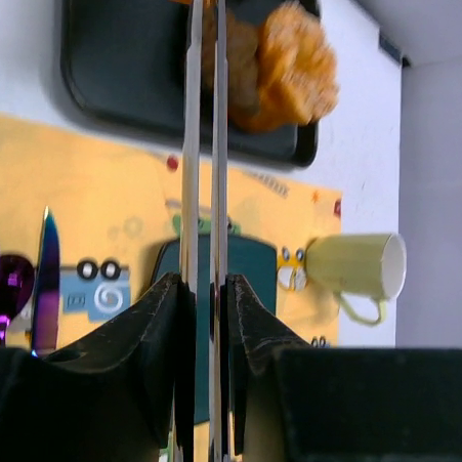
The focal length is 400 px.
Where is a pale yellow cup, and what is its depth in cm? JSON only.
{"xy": [360, 264], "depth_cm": 48.7}
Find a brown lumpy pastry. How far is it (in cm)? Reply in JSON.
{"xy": [298, 87], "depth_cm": 39.1}
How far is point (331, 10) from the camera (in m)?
0.590
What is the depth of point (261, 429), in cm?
3.0
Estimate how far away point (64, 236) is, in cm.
30.7
